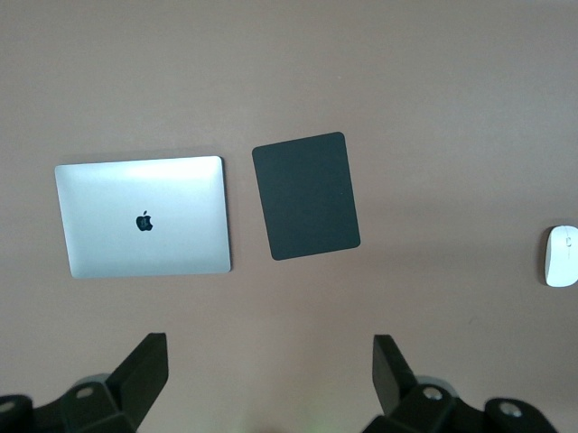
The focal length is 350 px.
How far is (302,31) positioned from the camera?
23.02 inches

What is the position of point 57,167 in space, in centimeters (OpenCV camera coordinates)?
(-42.1, -9.5, 62.3)

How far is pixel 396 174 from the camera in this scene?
2.025 feet

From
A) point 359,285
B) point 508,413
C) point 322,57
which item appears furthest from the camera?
point 359,285

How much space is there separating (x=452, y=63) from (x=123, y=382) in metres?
0.66

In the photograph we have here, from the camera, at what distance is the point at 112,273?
2.142 feet

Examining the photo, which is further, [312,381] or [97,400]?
[312,381]

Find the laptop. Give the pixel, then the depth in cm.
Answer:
(143, 216), 63.2 cm

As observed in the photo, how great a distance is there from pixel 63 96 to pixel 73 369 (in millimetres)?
525

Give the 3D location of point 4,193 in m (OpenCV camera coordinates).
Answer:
(-0.531, -0.050, 0.641)

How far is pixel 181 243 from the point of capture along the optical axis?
63.8 centimetres

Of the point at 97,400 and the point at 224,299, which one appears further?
the point at 224,299

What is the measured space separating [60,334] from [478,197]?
833 millimetres

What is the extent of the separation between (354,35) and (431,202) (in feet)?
1.04

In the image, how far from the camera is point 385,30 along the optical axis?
0.58 m

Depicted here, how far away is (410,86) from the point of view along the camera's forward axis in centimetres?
59.4

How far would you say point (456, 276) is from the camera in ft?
2.11

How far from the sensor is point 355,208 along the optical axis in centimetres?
62.8
